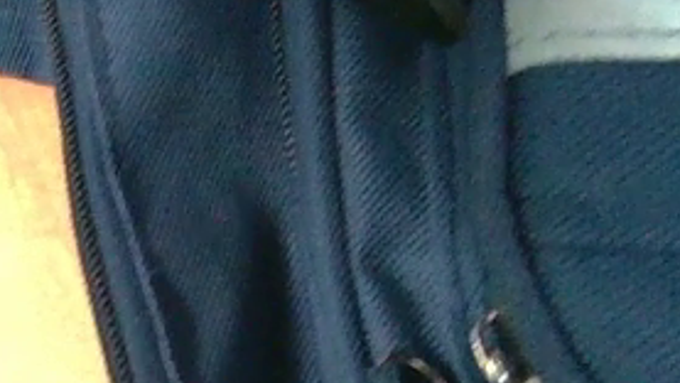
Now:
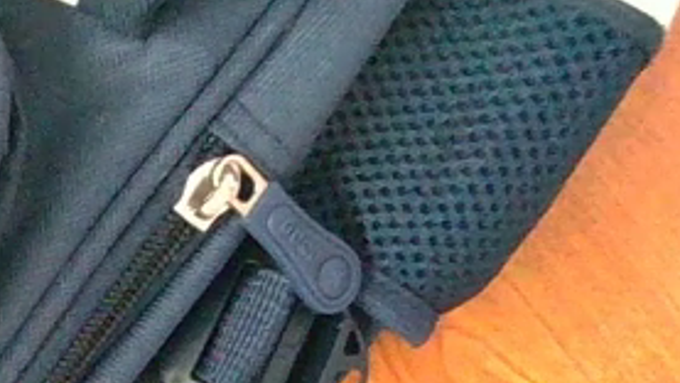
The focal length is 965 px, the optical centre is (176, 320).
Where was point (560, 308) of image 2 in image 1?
out of view
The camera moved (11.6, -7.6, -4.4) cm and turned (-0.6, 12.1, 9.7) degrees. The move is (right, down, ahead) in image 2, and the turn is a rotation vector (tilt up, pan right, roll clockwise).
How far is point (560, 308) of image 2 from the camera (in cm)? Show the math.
Match in image 1: out of view, so can't triangulate
Estimated depth ≈ 23.4 cm
